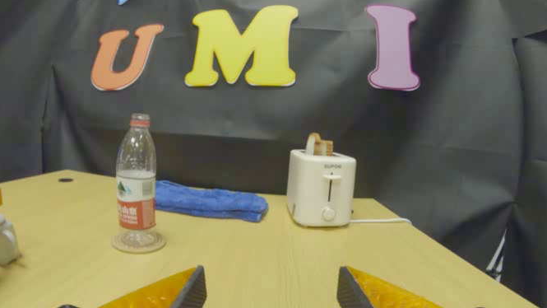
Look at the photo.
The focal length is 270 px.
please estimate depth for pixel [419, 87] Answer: Approximately 624 mm.
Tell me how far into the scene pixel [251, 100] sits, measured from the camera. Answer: It's about 765 mm away.
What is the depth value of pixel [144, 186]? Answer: I'd say 351 mm.
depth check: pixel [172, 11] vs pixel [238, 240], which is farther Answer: That would be pixel [172, 11].
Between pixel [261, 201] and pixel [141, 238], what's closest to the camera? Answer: That's pixel [141, 238].
